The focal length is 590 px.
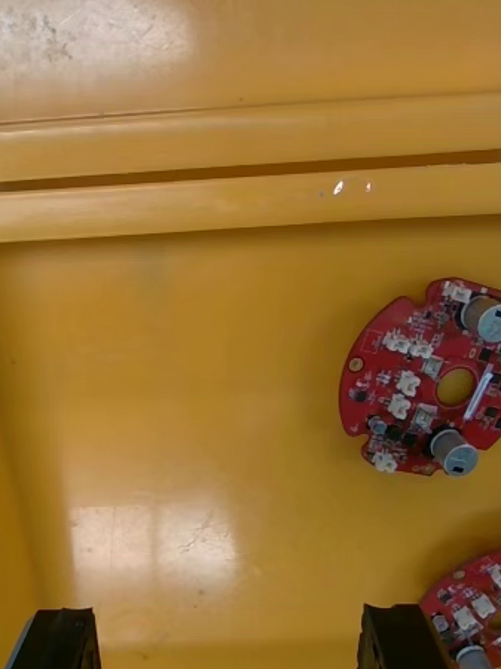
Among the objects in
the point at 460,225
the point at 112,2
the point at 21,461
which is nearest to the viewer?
the point at 112,2

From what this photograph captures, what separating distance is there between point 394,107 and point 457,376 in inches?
5.30

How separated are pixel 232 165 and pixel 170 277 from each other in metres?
0.082

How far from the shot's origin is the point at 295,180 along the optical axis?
177mm

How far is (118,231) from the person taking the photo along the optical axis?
0.181m

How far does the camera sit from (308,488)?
0.282 meters

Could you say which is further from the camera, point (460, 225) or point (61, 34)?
point (460, 225)

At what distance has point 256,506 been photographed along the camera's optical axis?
285 millimetres

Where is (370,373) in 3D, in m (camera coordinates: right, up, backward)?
(0.051, -0.017, -0.250)

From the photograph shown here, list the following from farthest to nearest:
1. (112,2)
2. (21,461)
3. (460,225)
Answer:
(21,461) > (460,225) > (112,2)

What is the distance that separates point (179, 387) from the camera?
0.264 m

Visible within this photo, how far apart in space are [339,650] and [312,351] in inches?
6.88

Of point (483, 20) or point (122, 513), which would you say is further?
point (122, 513)

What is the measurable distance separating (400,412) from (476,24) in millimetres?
156

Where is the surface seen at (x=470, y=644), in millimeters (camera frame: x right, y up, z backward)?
(117, -165, -307)

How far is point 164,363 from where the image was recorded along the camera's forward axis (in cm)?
26.0

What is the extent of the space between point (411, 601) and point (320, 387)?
0.444 feet

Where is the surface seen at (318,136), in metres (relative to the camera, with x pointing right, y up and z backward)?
(0.020, 0.058, -0.173)

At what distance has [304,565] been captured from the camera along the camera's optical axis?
0.296 m

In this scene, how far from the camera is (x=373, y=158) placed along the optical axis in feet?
0.587

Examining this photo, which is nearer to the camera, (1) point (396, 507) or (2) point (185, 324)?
(2) point (185, 324)

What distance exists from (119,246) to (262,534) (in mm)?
157

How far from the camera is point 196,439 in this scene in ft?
0.893
